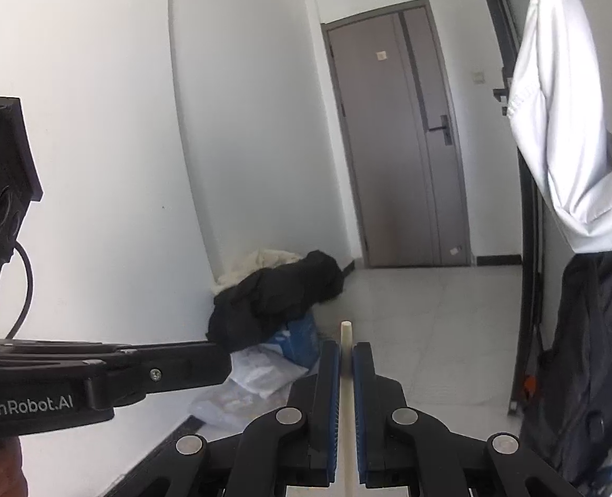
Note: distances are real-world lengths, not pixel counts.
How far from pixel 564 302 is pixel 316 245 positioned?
68.85 inches

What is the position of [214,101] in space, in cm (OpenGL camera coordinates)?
(-43.4, 67.3, -134.0)

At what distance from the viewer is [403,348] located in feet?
4.51

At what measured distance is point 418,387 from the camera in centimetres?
109.6

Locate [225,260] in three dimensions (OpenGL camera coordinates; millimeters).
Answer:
(-352, -49, -1385)

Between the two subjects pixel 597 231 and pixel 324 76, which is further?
pixel 324 76

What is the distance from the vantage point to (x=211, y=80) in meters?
1.31

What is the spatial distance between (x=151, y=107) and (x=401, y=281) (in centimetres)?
181.4

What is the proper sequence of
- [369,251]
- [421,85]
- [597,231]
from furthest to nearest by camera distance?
[369,251], [421,85], [597,231]

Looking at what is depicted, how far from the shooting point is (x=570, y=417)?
0.21m

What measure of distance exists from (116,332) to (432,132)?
6.931ft

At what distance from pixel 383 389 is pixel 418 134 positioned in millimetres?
2255

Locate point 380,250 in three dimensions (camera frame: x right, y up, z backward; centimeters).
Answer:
(57.9, -1.3, -247.1)

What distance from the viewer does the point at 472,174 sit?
1.93 m

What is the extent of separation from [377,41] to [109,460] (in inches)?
108.01

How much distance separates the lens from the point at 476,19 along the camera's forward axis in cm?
153.6

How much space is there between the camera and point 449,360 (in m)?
1.20

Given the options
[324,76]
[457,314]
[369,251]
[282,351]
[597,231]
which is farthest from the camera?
[369,251]

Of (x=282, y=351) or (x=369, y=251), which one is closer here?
(x=282, y=351)

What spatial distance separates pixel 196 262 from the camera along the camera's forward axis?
122.3 centimetres

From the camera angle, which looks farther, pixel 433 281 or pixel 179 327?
pixel 433 281

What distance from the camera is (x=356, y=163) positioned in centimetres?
235.2

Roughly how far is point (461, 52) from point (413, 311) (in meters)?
1.72
